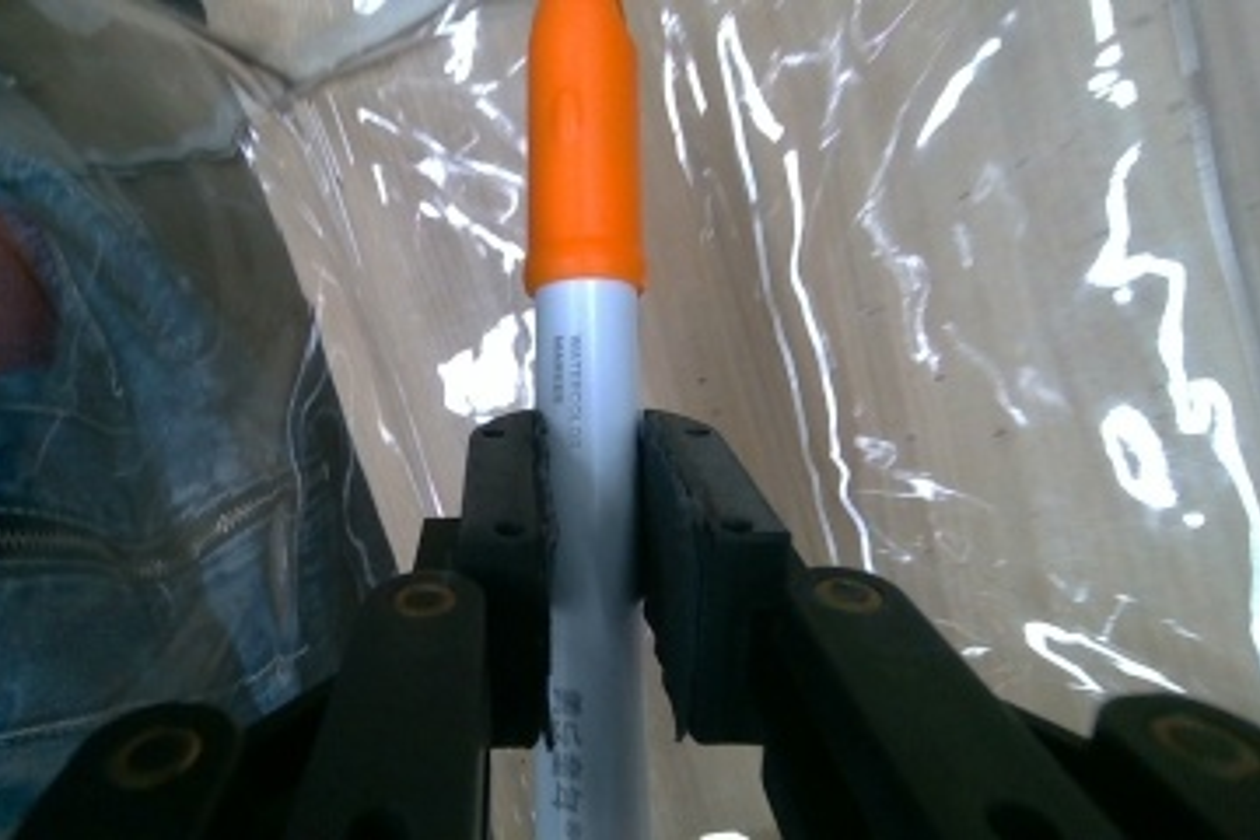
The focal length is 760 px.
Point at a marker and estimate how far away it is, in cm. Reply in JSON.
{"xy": [582, 253], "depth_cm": 11.5}
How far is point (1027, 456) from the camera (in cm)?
17.7
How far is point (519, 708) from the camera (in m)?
0.078
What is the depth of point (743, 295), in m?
0.185
